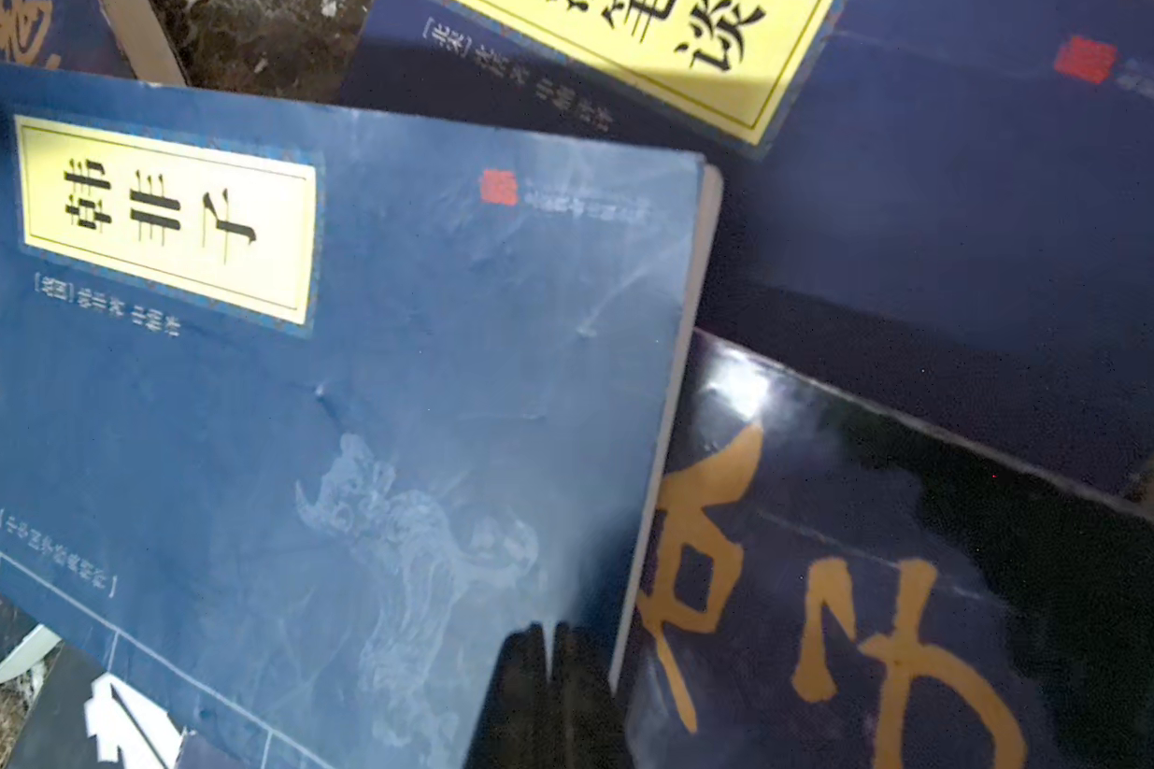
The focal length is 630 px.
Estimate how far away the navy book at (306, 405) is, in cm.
12.0
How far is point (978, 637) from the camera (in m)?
0.094
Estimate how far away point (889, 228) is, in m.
0.115
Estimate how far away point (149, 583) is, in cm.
14.5
